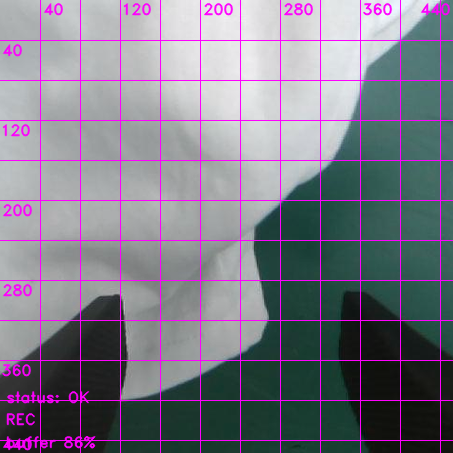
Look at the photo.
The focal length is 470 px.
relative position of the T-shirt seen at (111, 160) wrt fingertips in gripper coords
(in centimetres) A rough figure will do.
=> Left by 3 cm, up by 4 cm and forward by 2 cm.
